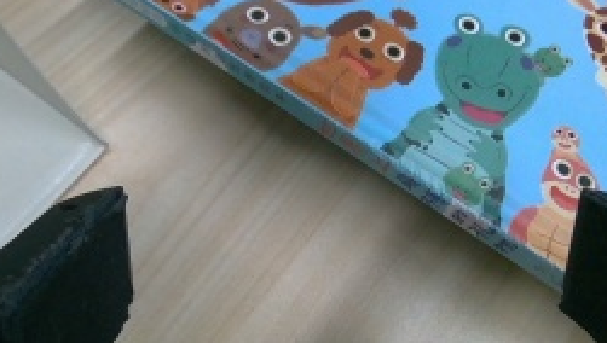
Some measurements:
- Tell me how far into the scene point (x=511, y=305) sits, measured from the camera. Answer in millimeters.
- Roughly 163 mm.
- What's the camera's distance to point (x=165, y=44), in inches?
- I'd estimate 7.3 in.
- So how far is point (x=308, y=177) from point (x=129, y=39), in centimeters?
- The distance is about 8.0 cm.
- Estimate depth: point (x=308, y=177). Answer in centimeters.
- About 17.2 cm.
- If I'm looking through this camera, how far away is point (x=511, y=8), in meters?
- Approximately 0.162 m.
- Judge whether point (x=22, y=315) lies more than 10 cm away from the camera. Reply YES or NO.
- NO
